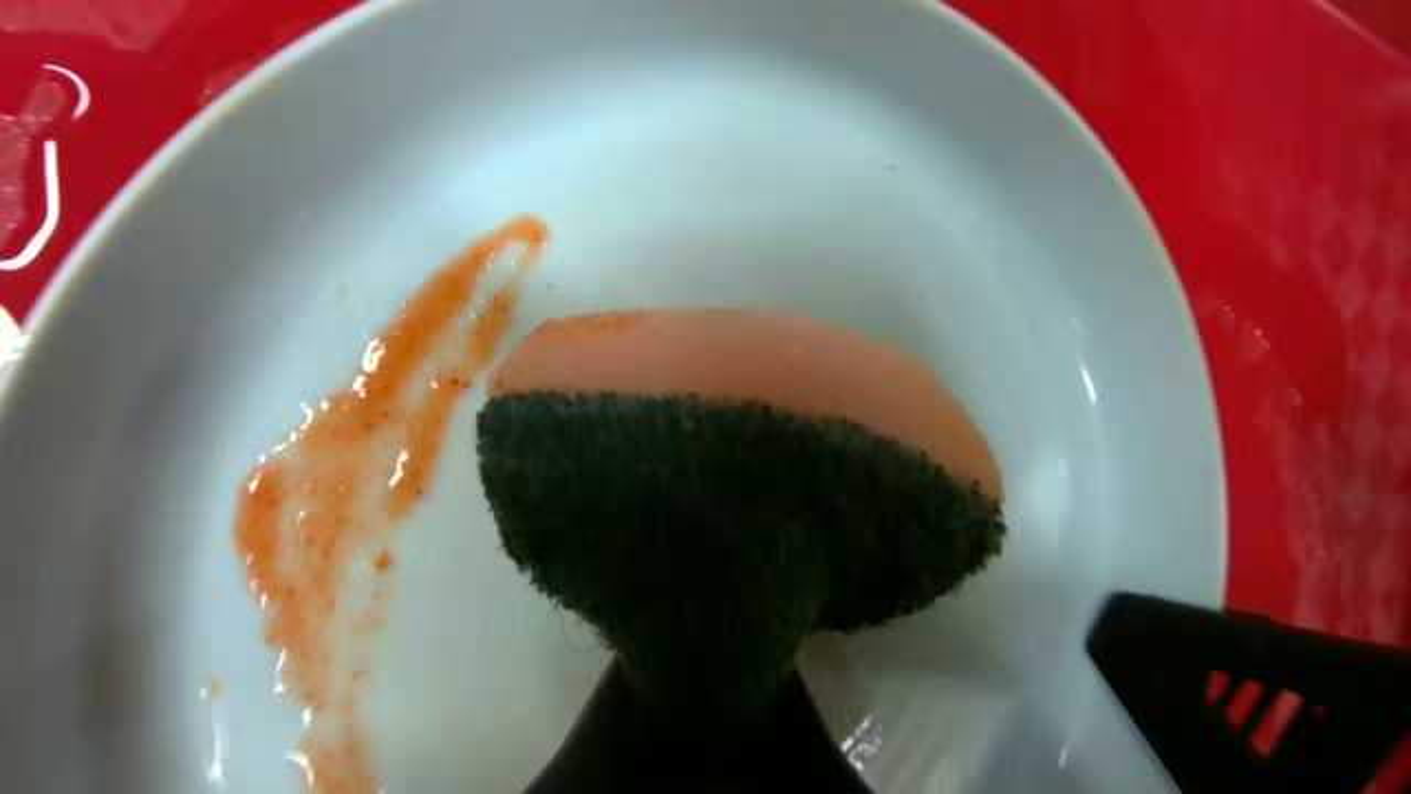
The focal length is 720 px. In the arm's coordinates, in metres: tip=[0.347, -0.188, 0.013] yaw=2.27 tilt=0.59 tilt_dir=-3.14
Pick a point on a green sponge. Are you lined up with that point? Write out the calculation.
Green sponge: pixel (693, 552)
Going straight down, the gripper lands at: (652, 611)
Gap right in the image ~ -0.012 m, ignoring height (the point only appears right of the landing spot because of the viewpoint)
Gap up in the image ~ 0.020 m
Image right, in the arm's axes = (cos(yaw), sin(yaw)) = (cos(2.27), sin(2.27)) = (-0.644, 0.765)
Image up, in the arm's axes = (-sin(yaw), cos(yaw)) = (-0.765, -0.644)
Move = gap right * image right + gap up * image up = -0.012 * (-0.644, 0.765) + 0.020 * (-0.765, -0.644) = (-0.008, -0.022) m
Target = tip + move = (0.347, -0.188) + (-0.008, -0.022) = (0.339, -0.210) m
Length of the move = sqrt((-0.008)**2 + (-0.022)**2) = 0.023 m
Lined up (within 0.02 m)? 0.023 >= 0.02, so no
